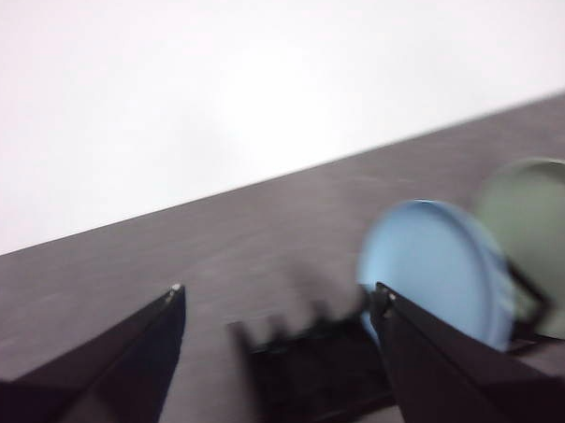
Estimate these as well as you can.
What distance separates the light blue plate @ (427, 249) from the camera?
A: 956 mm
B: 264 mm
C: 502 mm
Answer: C
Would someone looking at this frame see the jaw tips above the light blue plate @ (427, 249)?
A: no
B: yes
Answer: A
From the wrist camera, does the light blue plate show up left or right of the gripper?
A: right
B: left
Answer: A
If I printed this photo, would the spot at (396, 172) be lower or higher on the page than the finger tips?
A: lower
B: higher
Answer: B
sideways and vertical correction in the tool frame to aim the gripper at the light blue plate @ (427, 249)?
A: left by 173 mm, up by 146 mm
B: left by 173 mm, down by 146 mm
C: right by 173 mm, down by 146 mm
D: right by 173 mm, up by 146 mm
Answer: C
